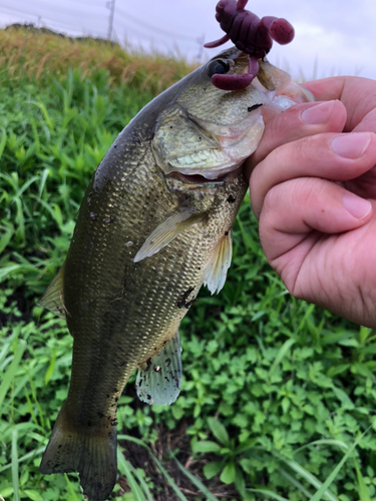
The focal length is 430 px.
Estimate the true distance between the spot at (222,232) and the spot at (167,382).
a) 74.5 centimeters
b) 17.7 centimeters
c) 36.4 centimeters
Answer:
b) 17.7 centimeters
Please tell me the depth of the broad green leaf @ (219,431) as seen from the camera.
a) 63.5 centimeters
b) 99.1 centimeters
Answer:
a) 63.5 centimeters
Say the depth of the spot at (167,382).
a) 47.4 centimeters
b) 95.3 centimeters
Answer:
a) 47.4 centimeters
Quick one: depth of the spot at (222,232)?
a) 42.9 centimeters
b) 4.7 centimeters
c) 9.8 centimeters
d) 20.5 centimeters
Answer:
a) 42.9 centimeters
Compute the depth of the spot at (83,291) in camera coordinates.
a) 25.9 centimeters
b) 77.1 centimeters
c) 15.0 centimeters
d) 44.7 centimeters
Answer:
d) 44.7 centimeters
